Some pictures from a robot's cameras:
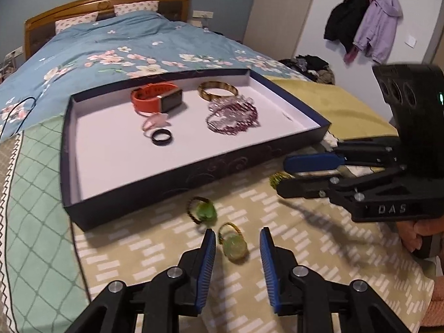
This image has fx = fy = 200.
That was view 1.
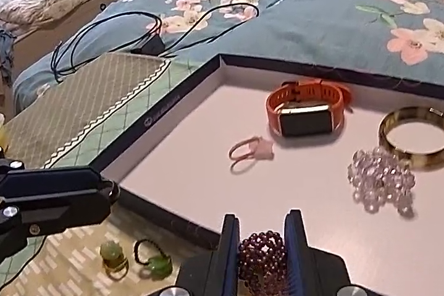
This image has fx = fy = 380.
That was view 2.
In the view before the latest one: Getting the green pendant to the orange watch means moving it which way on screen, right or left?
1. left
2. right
1
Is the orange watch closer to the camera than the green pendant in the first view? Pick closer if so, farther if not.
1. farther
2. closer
1
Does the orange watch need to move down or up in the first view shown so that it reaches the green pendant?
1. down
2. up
1
